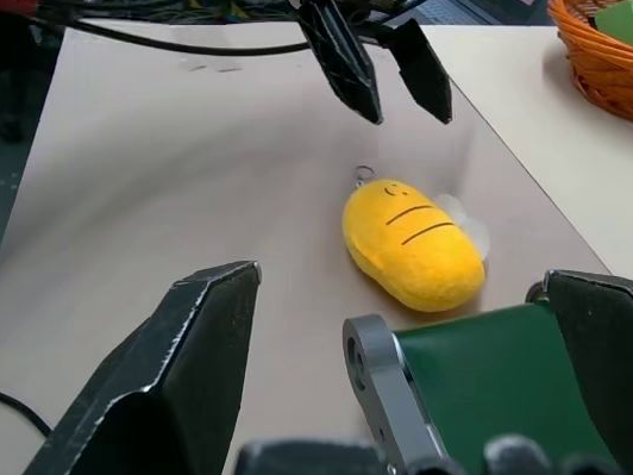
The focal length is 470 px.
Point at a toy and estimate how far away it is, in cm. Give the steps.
Location: (414, 243)
Endpoints: (349, 198), (474, 298)
Size in the image = √((474 - 349)² + (298 - 198)²) = 160 px
Real size ≈ 9.9 cm
Distance = focal length · real size / size in the image = 470 · 9.9 / 160 = 29.1 cm
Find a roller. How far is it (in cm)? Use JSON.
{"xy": [380, 385], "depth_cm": 17.9}
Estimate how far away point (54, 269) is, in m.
0.269
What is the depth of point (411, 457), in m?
0.160
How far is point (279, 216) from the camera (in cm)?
32.8
